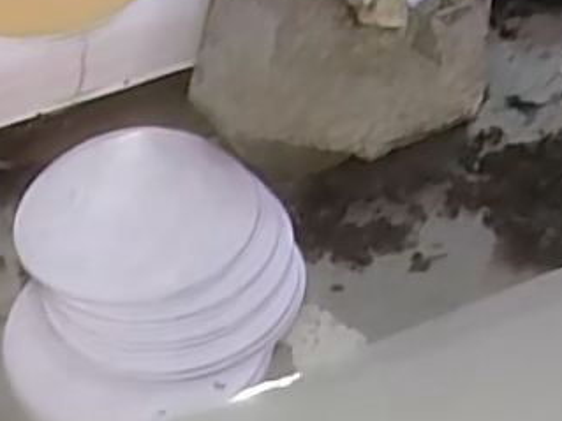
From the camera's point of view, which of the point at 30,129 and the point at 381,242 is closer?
the point at 381,242

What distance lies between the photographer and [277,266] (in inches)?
19.53

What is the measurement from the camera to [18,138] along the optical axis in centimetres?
56.3

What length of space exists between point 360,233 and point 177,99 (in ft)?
0.449

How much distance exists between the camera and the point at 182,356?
0.461 meters

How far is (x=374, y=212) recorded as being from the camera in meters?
0.526

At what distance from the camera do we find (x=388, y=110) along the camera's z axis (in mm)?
535

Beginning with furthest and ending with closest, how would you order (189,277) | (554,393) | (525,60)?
(525,60) → (189,277) → (554,393)

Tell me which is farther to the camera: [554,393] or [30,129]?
[30,129]

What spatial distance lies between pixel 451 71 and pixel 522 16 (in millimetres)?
111

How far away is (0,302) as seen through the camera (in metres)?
0.493

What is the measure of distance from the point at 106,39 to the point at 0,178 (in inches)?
3.81

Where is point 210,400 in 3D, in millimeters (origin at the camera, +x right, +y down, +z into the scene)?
(-30, 81, 447)

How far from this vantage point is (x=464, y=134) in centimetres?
55.9

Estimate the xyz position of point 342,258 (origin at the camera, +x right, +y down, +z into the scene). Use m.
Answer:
(0.029, 0.023, 0.505)

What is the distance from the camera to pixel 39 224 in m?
0.514

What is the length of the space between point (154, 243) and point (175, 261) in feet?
0.047

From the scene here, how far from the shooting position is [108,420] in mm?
443

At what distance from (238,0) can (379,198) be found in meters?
0.132

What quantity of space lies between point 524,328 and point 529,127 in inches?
5.76

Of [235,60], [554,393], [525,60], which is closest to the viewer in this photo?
[554,393]

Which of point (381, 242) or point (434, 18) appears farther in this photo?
point (434, 18)

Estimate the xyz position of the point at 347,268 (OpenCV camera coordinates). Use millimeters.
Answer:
(32, 28, 502)
